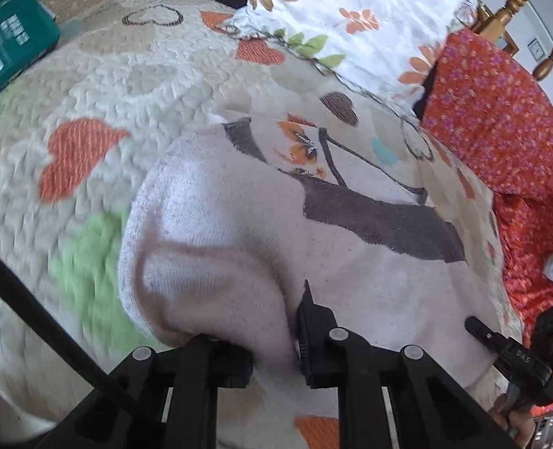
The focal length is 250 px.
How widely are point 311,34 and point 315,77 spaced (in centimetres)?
9.1

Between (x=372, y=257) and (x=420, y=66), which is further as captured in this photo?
(x=420, y=66)

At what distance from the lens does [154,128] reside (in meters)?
0.191

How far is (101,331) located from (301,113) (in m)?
0.321

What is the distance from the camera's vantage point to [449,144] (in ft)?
1.794

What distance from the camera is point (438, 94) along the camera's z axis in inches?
17.76

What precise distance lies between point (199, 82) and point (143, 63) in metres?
0.080

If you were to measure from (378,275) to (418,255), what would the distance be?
73mm

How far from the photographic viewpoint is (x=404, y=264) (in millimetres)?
218

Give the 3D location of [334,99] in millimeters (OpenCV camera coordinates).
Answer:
(95, -206, 356)

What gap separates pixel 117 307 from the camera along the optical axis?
0.412 ft

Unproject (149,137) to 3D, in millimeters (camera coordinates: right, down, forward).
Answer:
(-112, -77, 185)

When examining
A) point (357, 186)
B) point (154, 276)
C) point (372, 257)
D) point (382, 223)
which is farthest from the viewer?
point (357, 186)

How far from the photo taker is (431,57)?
0.337 metres

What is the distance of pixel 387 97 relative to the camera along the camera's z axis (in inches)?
16.34

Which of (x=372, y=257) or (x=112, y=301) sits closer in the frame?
(x=112, y=301)

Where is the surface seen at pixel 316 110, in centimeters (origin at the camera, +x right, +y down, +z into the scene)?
(5.8, -16.4, 32.2)

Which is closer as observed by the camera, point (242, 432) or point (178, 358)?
point (178, 358)

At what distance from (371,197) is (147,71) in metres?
0.299

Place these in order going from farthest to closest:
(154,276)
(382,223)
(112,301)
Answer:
(382,223)
(112,301)
(154,276)

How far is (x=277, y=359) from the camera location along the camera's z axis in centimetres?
9.1

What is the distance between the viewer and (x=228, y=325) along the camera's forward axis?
0.287 ft

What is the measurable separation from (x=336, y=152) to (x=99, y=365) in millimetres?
312
